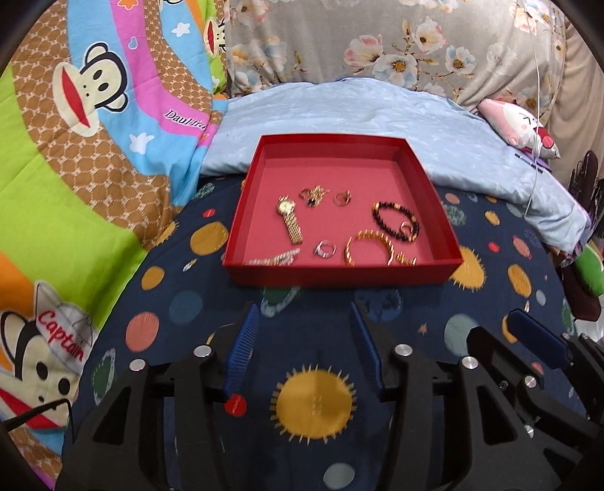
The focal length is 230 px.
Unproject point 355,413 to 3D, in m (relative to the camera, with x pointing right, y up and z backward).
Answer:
(0.043, -0.137, -0.150)

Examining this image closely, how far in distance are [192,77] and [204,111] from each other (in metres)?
0.155

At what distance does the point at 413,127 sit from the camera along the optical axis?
1.785ft

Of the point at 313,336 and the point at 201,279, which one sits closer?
the point at 313,336

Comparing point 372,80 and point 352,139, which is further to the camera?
point 372,80

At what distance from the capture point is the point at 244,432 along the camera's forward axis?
139mm

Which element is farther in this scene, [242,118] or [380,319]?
[242,118]

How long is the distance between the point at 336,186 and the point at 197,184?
0.870ft

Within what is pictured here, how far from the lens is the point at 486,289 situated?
21.8cm

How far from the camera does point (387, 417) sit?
0.143m

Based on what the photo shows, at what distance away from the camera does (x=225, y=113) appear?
24.74 inches

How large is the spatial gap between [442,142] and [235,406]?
25.94 inches

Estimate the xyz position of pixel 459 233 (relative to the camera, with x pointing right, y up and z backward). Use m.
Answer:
(0.234, 0.018, -0.287)

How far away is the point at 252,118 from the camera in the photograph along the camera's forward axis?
0.568m

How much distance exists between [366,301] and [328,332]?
51 millimetres

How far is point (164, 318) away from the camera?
21.2cm

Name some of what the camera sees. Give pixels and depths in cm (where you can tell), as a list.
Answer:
- floral cover [378, 45]
- gold bangle [368, 249]
- silver ring [325, 249]
- gold watch [291, 219]: 29.2 cm
- dark beaded bracelet [396, 219]
- silver band [274, 259]

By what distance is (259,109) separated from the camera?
64.0cm
